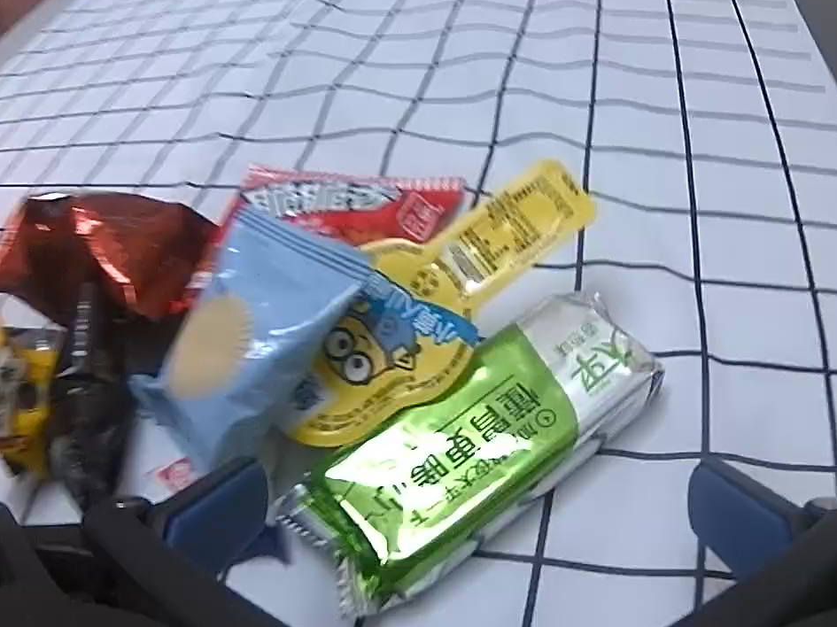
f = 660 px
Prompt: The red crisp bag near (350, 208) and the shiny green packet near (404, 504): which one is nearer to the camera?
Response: Should be the shiny green packet.

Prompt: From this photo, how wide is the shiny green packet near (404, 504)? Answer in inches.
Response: 1.6 inches or so.

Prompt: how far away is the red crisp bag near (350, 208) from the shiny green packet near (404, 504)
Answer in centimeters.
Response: It's about 11.9 centimeters.

